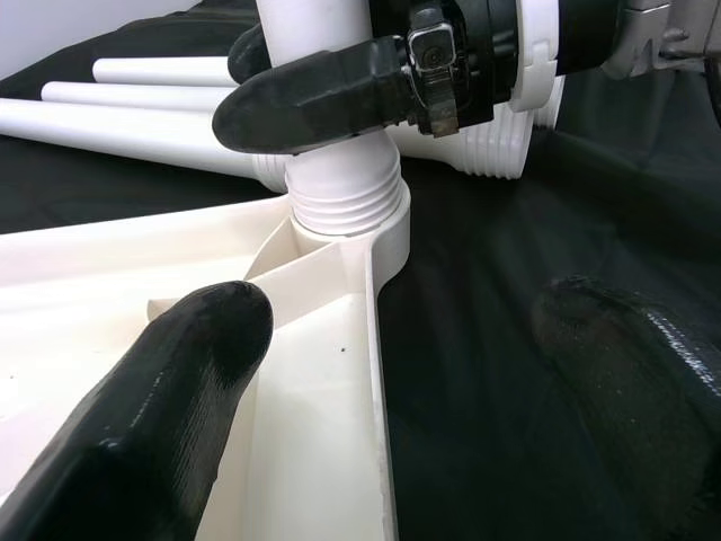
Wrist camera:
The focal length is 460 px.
How far back from the lens is pixel column 657, row 178? Use centimeters. Roughly is fine. Just the number.
26

Which would the camera see as farther away: pixel column 260, row 106 or pixel column 613, row 209?
pixel column 613, row 209

Pixel column 657, row 178 and pixel column 510, row 204: distance? Use centimeters. Roughly is fine. Just the number.
9

Check if pixel column 510, row 204 is closer to camera than pixel column 291, row 161. (Y/N)
N

